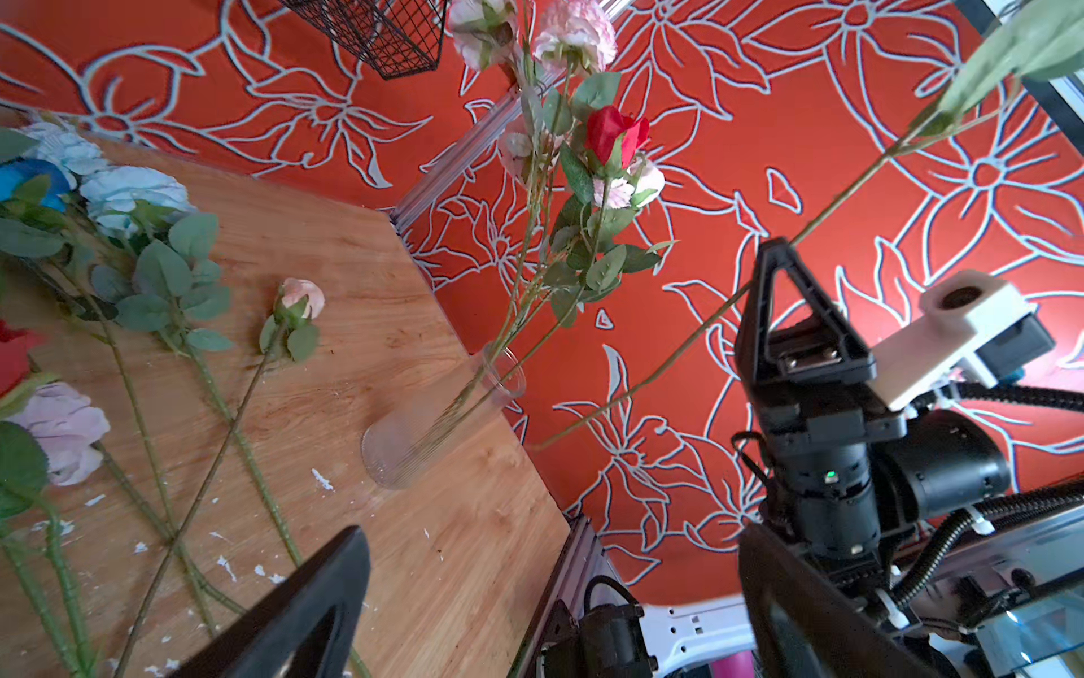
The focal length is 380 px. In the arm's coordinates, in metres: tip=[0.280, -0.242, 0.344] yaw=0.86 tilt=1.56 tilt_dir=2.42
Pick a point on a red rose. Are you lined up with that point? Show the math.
Red rose: pixel (607, 123)
Spot straight below the gripper: below the image
Offset right in the image ≈ -0.025 m
Offset up in the image ≈ 0.325 m
Image right, in the arm's axes = (cos(yaw), sin(yaw)) = (cos(0.86), sin(0.86)) = (0.652, 0.758)
Image up, in the arm's axes = (-sin(yaw), cos(yaw)) = (-0.758, 0.652)
Move = offset right · image right + offset up · image up = -0.025 · (0.652, 0.758) + 0.325 · (-0.758, 0.652) = (-0.263, 0.193) m
New position = tip + move = (0.280, -0.242) + (-0.263, 0.193) = (0.017, -0.049) m
Distance to move = √((-0.263)² + 0.193²) = 0.326 m
Lined up (within 0.02 m)? 0.326 ≥ 0.02, so no
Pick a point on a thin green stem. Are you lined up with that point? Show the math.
Thin green stem: pixel (156, 582)
Spot straight below the gripper: below the image
Offset right in the image ≈ -0.038 m
Offset up in the image ≈ 0.101 m
Image right, in the arm's axes = (cos(yaw), sin(yaw)) = (cos(0.86), sin(0.86)) = (0.652, 0.758)
Image up, in the arm's axes = (-sin(yaw), cos(yaw)) = (-0.758, 0.652)
Move = offset right · image right + offset up · image up = -0.038 · (0.652, 0.758) + 0.101 · (-0.758, 0.652) = (-0.101, 0.037) m
New position = tip + move = (0.280, -0.242) + (-0.101, 0.037) = (0.179, -0.205) m
Distance to move = √((-0.101)² + 0.037²) = 0.108 m
Lined up (within 0.02 m)? 0.108 ≥ 0.02, so no
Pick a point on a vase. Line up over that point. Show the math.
Vase: pixel (453, 405)
Spot straight below the gripper: below the image
Offset right in the image ≈ 0.070 m
Offset up in the image ≈ 0.276 m
Image right, in the arm's axes = (cos(yaw), sin(yaw)) = (cos(0.86), sin(0.86)) = (0.652, 0.758)
Image up, in the arm's axes = (-sin(yaw), cos(yaw)) = (-0.758, 0.652)
Move = offset right · image right + offset up · image up = 0.070 · (0.652, 0.758) + 0.276 · (-0.758, 0.652) = (-0.164, 0.233) m
New position = tip + move = (0.280, -0.242) + (-0.164, 0.233) = (0.116, -0.009) m
Distance to move = √((-0.164)² + 0.233²) = 0.285 m
Lined up to begin with (within 0.02 m)? 0.285 ≥ 0.02, so no
